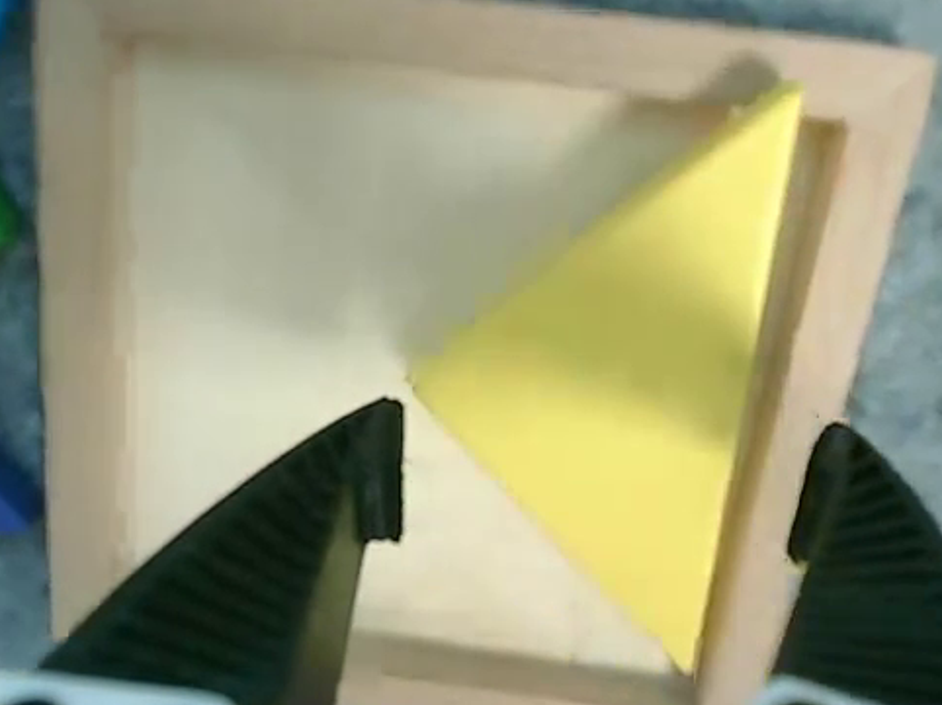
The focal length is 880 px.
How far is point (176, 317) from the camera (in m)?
0.142
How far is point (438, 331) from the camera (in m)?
0.139
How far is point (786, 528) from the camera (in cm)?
13.5
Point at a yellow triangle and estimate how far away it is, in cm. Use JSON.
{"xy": [597, 389], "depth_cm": 12.4}
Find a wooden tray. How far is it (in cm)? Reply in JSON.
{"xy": [298, 172], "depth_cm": 13.4}
